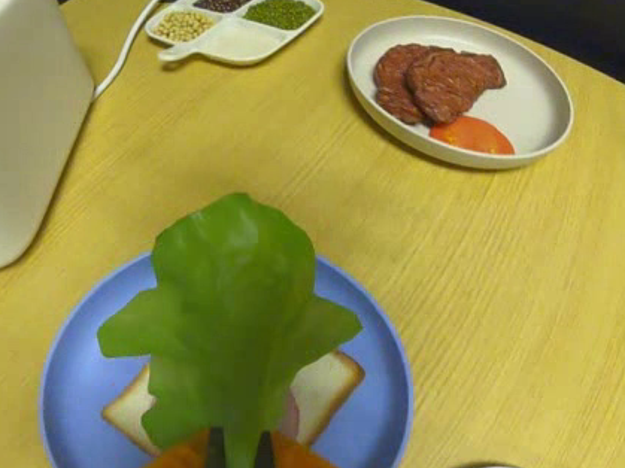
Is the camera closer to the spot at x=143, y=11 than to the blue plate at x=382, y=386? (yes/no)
No
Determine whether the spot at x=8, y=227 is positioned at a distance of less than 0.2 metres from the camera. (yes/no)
No
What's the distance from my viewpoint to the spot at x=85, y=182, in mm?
346 millimetres
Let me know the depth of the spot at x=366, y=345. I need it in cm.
25.9 centimetres
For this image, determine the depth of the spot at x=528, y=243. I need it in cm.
32.3 centimetres
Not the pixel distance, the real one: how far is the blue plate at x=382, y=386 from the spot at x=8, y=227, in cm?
26.2 centimetres
